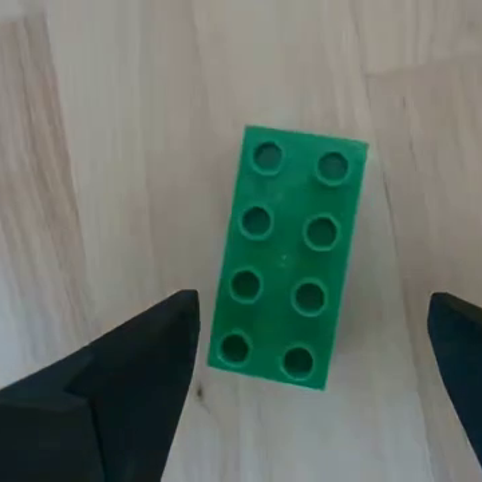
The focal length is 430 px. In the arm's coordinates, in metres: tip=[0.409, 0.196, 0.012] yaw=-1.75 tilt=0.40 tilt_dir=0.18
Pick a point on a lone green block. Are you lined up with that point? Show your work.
Lone green block: at (285, 257)
Going straight down, the gripper lands at: (314, 311)
Offset right in the image ≈ -0.007 m
Offset up in the image ≈ 0.013 m
Image right, in the arm's axes = (cos(yaw), sin(yaw)) = (cos(-1.75), sin(-1.75)) = (-0.178, -0.984)
Image up, in the arm's axes = (-sin(yaw), cos(yaw)) = (0.984, -0.178)
Move = offset right × image right + offset up × image up = -0.007 × (-0.178, -0.984) + 0.013 × (0.984, -0.178) = (0.014, 0.005) m
Target = tip + move = (0.409, 0.196) + (0.014, 0.005) = (0.423, 0.201) m
Distance to move = √(0.014² + 0.005²) = 0.015 m
Lined up (within 0.02 m)? 0.015 < 0.02, so yes
